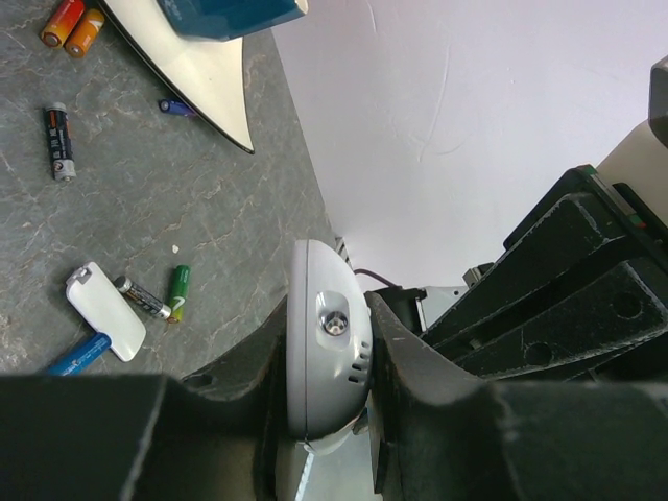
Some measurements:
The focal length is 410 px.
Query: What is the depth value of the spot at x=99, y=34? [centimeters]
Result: 27.6 cm.
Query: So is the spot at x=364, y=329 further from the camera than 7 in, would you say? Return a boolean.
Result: False
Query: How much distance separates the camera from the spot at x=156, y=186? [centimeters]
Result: 29.9 cm.
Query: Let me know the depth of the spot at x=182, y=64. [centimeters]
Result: 35.3 cm.
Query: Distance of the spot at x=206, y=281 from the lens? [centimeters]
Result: 33.5 cm.
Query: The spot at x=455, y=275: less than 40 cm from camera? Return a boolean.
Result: False
